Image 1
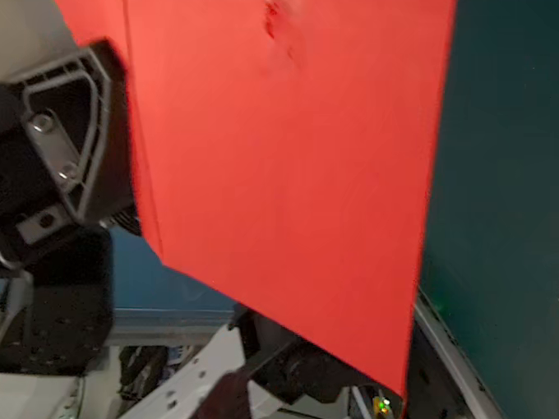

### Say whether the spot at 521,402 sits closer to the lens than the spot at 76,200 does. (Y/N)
N

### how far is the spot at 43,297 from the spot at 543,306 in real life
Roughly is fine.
about 328 mm

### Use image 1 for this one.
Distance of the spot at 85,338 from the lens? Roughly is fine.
about 415 mm

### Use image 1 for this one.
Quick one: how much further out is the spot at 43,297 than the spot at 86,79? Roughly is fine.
about 151 mm

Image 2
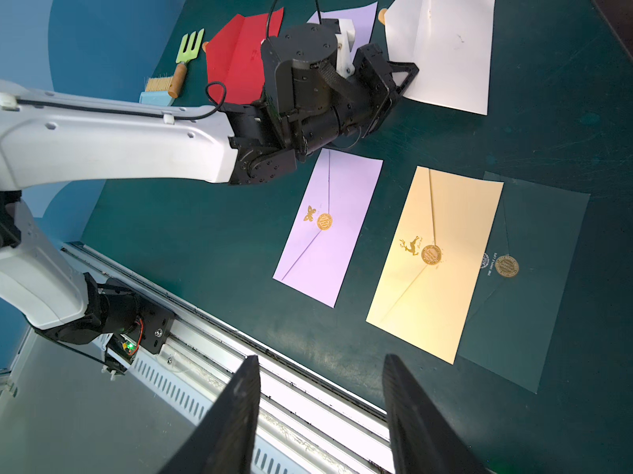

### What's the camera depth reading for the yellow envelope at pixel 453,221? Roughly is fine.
about 358 mm

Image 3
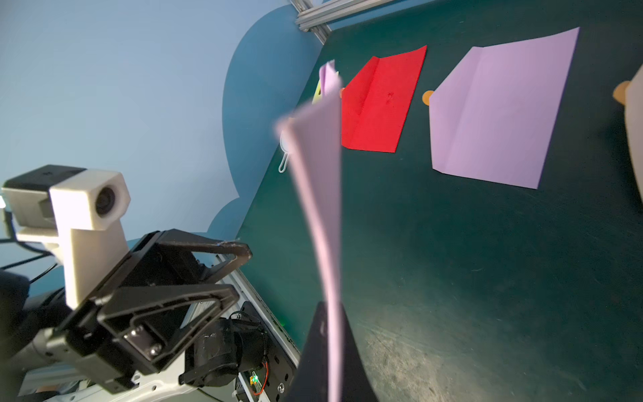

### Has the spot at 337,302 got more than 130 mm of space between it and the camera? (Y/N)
N

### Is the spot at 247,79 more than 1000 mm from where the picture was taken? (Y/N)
N

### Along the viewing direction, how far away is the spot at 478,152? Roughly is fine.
about 337 mm

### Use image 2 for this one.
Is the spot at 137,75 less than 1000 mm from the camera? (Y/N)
Y

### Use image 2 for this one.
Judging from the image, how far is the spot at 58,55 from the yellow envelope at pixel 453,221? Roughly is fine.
about 834 mm

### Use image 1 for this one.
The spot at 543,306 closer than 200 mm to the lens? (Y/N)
N

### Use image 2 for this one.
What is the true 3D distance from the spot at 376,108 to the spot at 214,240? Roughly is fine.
about 346 mm

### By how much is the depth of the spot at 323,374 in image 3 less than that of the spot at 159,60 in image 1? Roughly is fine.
123 mm

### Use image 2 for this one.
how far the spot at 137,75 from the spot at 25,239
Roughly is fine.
about 572 mm

